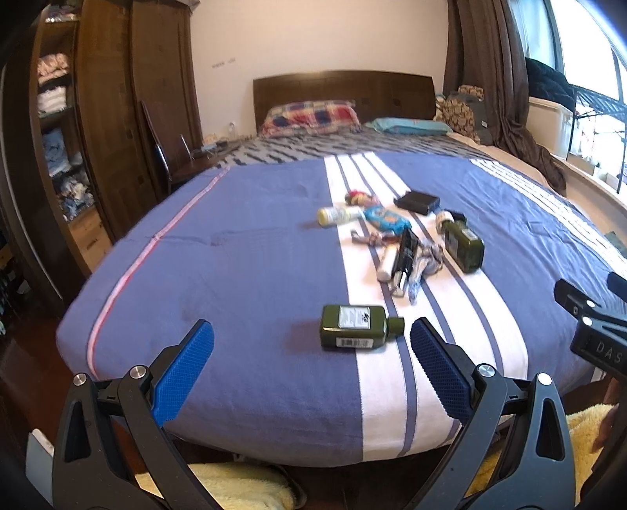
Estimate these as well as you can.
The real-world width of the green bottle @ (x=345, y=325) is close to 4 centimeters.
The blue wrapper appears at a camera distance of 41 centimeters.
